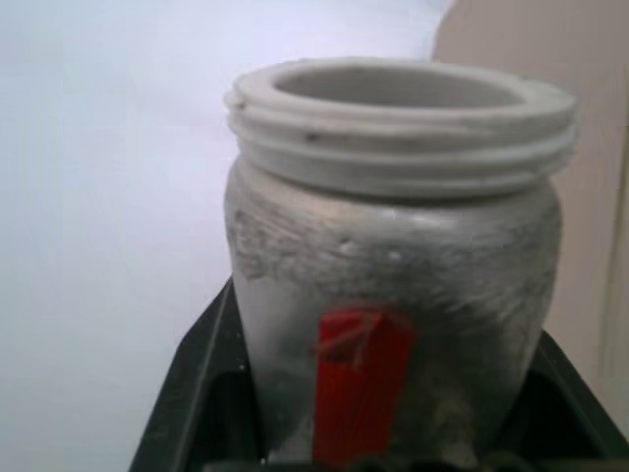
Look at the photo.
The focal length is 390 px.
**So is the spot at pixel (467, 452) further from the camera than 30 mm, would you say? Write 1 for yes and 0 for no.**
1

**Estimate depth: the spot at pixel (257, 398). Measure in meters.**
Depth: 0.064 m.

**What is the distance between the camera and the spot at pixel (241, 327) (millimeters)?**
Looks like 68 mm.

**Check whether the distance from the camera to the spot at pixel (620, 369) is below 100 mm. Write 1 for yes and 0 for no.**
0

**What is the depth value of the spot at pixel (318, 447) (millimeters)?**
Close to 61 mm.

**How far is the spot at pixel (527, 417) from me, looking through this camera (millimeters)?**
That's 64 mm.

